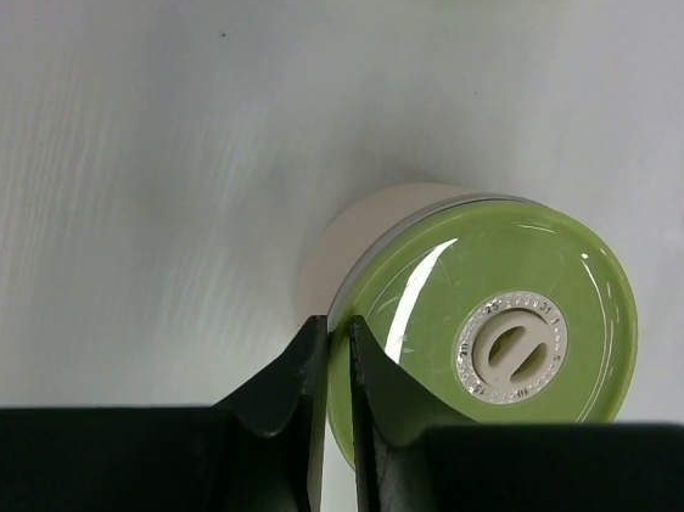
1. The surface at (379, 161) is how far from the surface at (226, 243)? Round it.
0.07 m
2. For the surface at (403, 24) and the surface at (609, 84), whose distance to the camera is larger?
the surface at (609, 84)
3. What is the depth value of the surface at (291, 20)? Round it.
0.18 m
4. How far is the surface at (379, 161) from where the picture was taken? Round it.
0.21 m
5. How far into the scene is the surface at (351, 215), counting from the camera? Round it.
0.20 m
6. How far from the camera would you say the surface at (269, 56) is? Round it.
0.18 m
